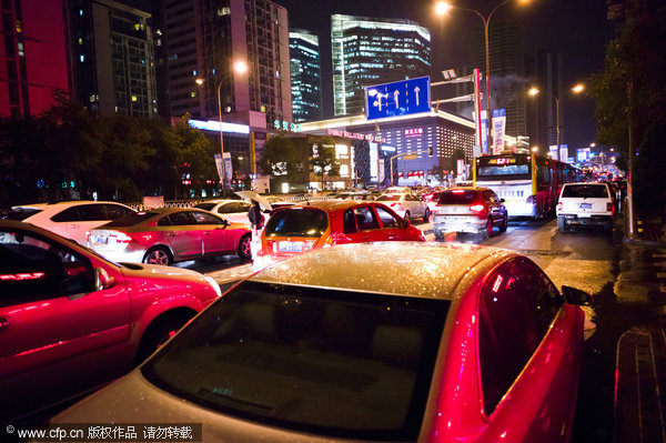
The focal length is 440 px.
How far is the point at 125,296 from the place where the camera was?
3908 mm

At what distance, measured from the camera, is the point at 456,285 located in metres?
2.08

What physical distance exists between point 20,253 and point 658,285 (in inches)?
384

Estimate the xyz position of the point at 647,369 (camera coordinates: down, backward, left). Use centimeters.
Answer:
(149, -446, -318)

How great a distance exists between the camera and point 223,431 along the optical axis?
62.7 inches

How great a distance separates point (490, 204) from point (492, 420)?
14.7 meters

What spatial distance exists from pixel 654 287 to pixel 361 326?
8.27m

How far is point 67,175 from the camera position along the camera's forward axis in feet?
94.5

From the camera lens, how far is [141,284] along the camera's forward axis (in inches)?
161

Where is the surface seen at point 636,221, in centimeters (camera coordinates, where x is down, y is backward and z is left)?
(0, -1539, -1058)

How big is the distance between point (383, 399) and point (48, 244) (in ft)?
11.1

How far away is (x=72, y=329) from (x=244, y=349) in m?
2.06

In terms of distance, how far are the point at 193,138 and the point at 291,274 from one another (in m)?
45.8

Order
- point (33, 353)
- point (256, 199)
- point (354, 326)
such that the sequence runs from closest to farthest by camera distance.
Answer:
point (354, 326), point (33, 353), point (256, 199)

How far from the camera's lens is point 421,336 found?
189 cm

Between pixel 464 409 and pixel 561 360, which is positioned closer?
pixel 464 409

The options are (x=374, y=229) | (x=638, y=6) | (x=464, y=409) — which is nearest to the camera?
(x=464, y=409)

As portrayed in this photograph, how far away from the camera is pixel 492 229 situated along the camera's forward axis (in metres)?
16.0

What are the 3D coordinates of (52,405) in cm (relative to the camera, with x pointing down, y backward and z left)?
(141, -338, 215)

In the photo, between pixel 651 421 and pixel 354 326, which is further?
pixel 651 421

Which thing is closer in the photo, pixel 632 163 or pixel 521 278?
pixel 521 278

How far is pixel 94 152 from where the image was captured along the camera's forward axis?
29.2m

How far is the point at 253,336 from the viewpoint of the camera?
2.29 metres
